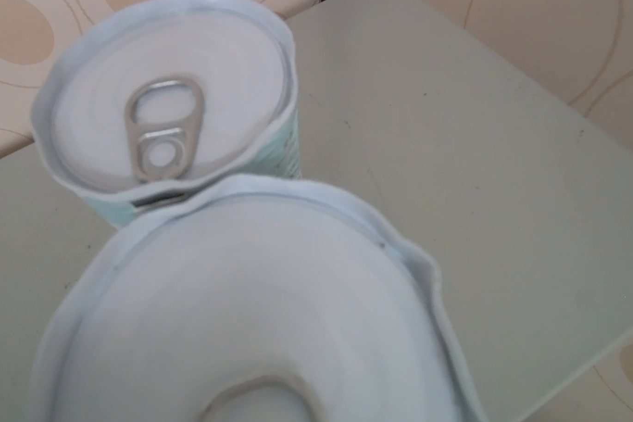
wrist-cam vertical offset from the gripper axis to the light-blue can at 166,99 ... Up by 3 inches
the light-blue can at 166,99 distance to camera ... 3 inches
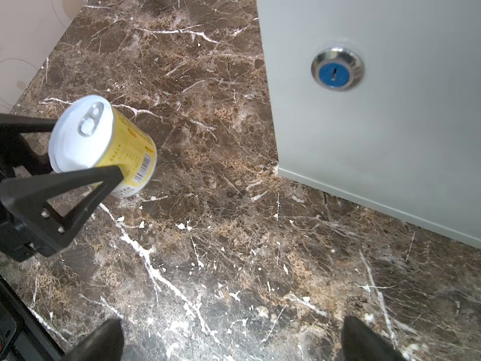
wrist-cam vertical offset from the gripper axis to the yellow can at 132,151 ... Up by 1 inch
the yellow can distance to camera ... 8 inches
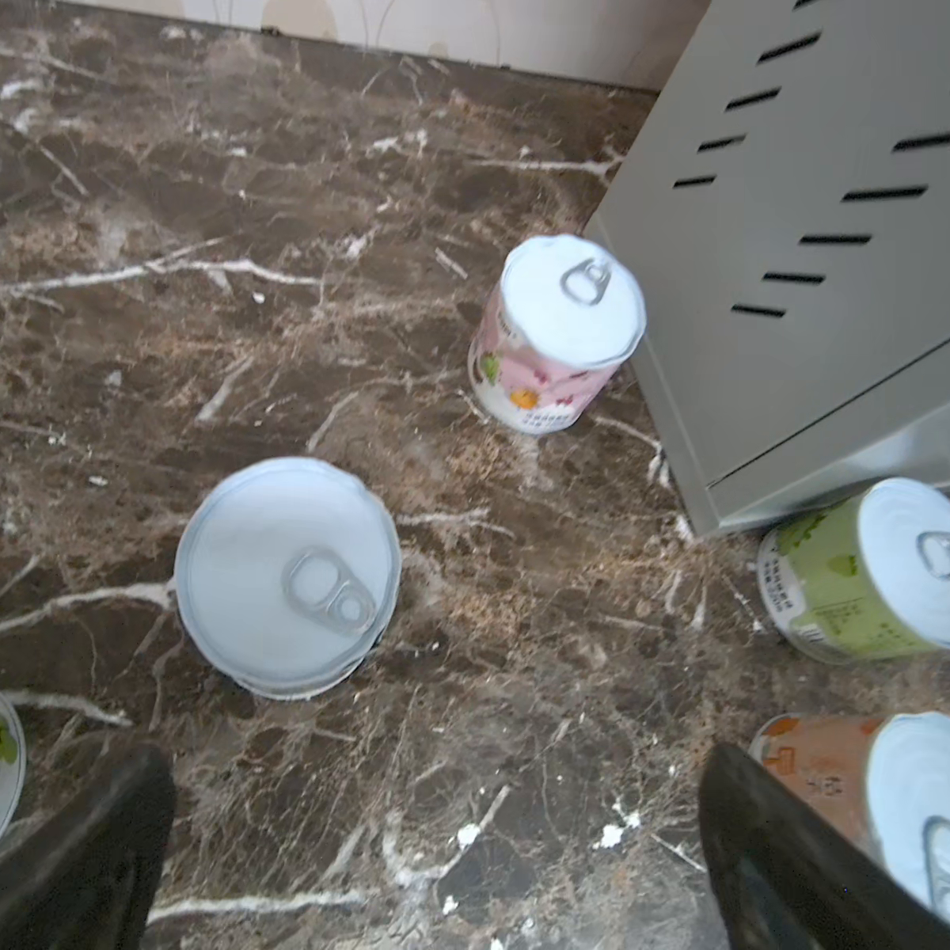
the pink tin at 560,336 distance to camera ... 10 inches
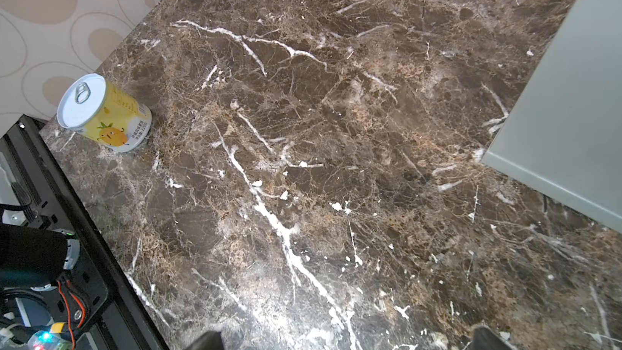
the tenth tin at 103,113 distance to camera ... 12 inches
